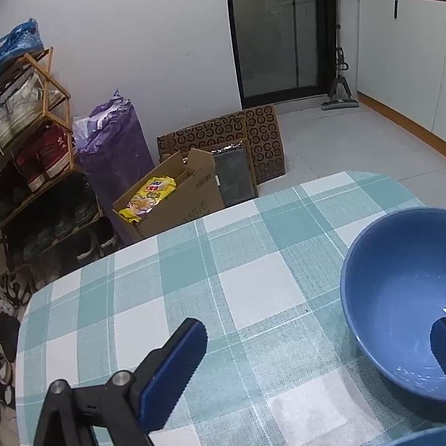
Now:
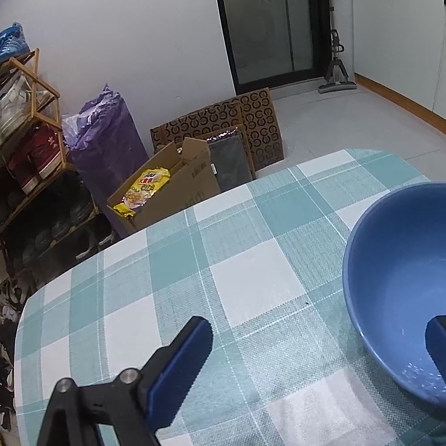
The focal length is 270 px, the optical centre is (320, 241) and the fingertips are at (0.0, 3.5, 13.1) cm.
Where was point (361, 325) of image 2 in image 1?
[357, 330]
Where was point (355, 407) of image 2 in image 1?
[347, 403]
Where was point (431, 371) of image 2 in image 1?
[420, 374]
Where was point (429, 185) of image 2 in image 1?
[423, 209]
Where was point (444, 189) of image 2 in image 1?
[432, 214]
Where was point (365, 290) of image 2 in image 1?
[360, 299]
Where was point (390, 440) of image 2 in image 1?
[378, 434]
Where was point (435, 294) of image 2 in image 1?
[423, 304]
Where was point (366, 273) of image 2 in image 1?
[362, 285]
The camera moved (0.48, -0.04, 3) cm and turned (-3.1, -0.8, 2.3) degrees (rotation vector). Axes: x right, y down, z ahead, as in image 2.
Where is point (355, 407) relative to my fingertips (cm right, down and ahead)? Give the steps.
In image 1: (347, 403)
Lens distortion: large, but it mostly cancels out here
With the camera's turn undone = (347, 403) rotated by (3.1, 0.8, -2.3) degrees = (356, 383)
Shift in y = 383 - 407 = -24 px
Pixels from centre = 383 - 241 = 142 px
Depth = (focal length * move down - pixels from centre * move ahead) / shift = (270 * (-0.04) - 142 * 3) / (-24) = (-10.8 - 426) / (-24) = -436.8 / (-24) = 18.2 cm
Right of the camera: about 2.8 cm
Down from the camera: about 13.1 cm
Offset = (right, down, depth) - fingertips = (2.8, 13.1, 18.2) - (0.0, 3.5, 13.1) = (2.8, 9.6, 5.1) cm
Would the fingertips close on that exact spot? no
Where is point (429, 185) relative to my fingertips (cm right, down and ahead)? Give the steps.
In image 1: (423, 209)
Lens distortion: too large to triangulate
Depth by eye: about 20.0 cm
Right of the camera: about 8.8 cm
Down from the camera: about -4.5 cm
Offset = (right, down, depth) - fingertips = (8.8, -4.5, 20.0) - (0.0, 3.5, 13.1) = (8.8, -8.0, 6.9) cm
Would the fingertips close on that exact spot? no
